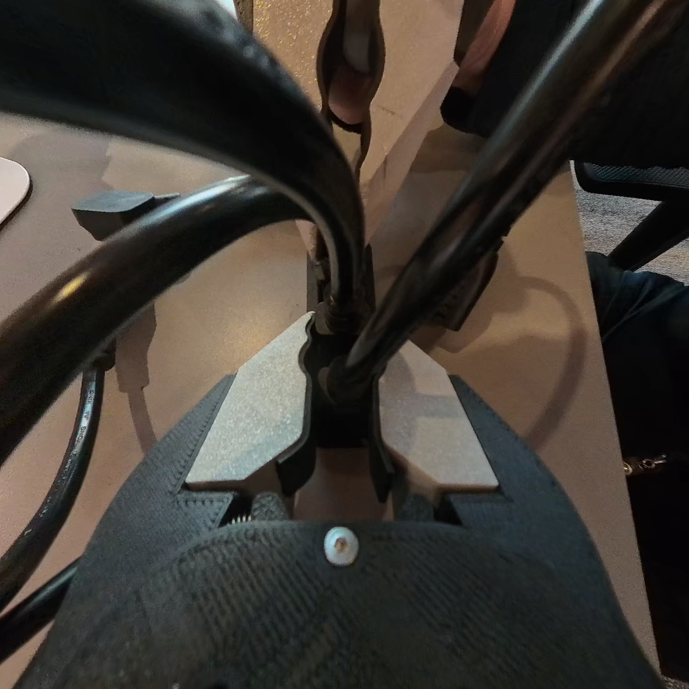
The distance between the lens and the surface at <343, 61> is 13.0 centimeters.
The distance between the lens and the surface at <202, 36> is 2.8 centimeters.
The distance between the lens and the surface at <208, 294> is 18.8 centimeters.
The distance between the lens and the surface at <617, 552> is 14.2 centimeters.
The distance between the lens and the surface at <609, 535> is 14.5 centimeters.
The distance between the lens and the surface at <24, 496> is 14.9 centimeters.
